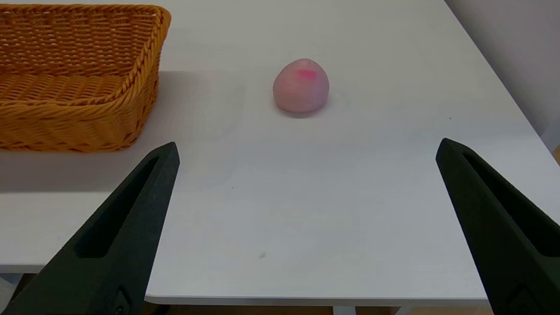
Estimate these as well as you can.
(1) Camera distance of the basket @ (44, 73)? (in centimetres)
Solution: 43.0
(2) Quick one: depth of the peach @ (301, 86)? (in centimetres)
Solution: 36.1
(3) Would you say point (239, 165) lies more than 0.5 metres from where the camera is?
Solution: no
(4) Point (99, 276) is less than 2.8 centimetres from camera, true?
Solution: no
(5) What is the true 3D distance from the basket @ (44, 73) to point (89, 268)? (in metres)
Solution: 0.462
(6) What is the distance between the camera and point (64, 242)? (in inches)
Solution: 10.9
